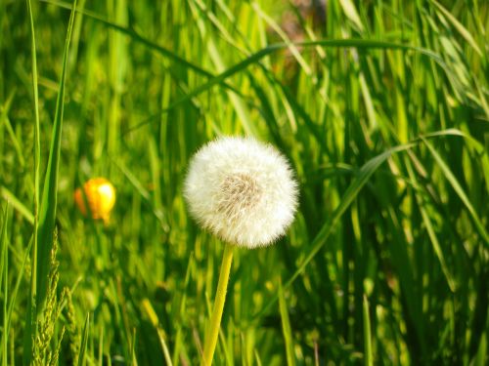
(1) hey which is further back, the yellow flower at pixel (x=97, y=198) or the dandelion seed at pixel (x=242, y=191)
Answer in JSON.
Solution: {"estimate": "yellow flower"}
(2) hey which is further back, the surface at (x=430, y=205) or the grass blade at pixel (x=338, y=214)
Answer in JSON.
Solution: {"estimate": "surface at (x=430, y=205)"}
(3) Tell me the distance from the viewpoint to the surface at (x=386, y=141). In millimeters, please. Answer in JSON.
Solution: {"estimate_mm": 554}
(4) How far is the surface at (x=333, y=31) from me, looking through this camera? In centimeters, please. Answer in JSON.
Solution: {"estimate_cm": 58.6}
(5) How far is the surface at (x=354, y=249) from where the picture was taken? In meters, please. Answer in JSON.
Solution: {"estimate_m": 0.527}
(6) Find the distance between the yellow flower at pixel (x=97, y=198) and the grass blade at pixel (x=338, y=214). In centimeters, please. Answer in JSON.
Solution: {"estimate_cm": 16.2}
